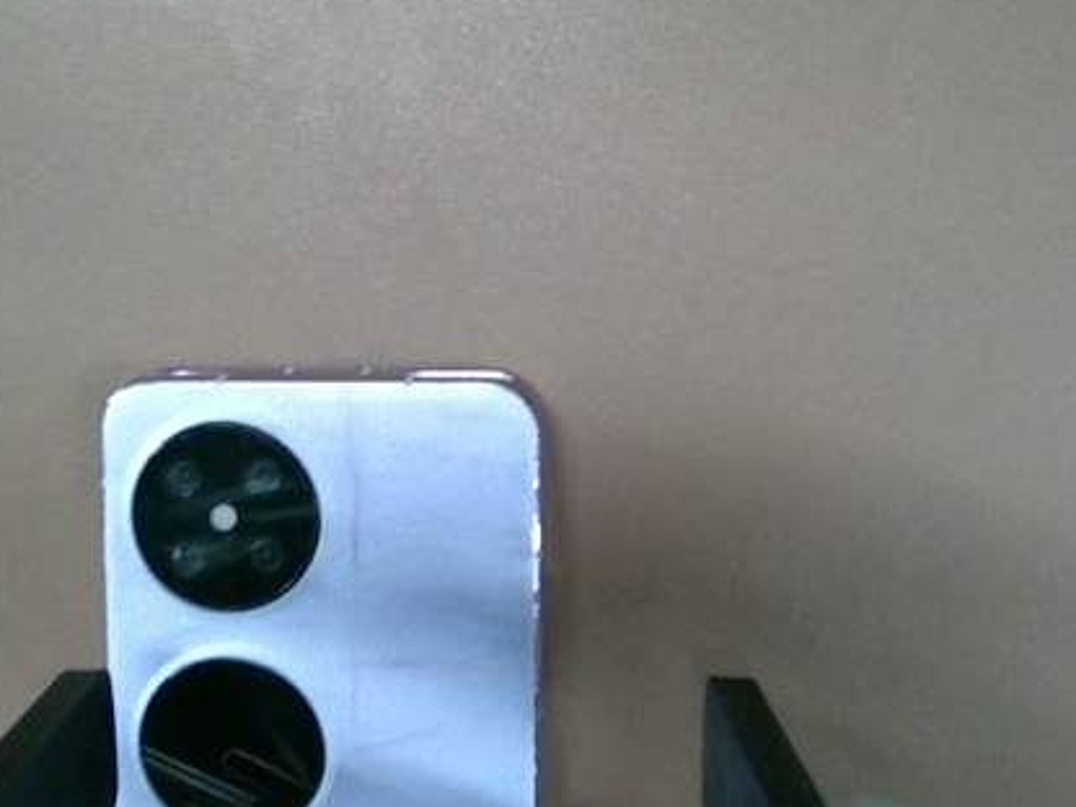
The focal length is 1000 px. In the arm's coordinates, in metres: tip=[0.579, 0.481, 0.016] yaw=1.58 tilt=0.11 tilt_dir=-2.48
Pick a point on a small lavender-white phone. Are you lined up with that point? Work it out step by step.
Small lavender-white phone: pixel (332, 606)
Where the gripper would land: (422, 691)
Offset right in the picture ≈ -0.014 m
Offset up in the picture ≈ 0.015 m
Picture right, in the arm's axes = (cos(yaw), sin(yaw)) = (cos(1.58), sin(1.58)) = (-0.009, 1.000)
Picture up, in the arm's axes = (-sin(yaw), cos(yaw)) = (-1.000, -0.009)
Move = offset right * picture right + offset up * picture up = -0.014 * (-0.009, 1.000) + 0.015 * (-1.000, -0.009) = (-0.015, -0.014) m
Goal = tip + move = (0.579, 0.481) + (-0.015, -0.014) = (0.564, 0.467) m
Distance to move = sqrt((-0.015)^2 + (-0.014)^2) = 0.021 m
Lined up (within 0.02 m)? 0.021 >= 0.02, so no
